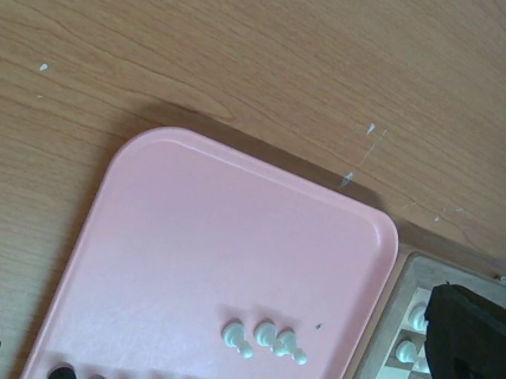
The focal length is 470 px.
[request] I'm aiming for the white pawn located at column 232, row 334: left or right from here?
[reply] right
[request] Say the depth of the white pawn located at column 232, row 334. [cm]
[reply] 29.4 centimetres
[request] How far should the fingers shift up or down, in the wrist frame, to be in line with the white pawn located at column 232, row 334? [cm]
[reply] down 16.0 centimetres
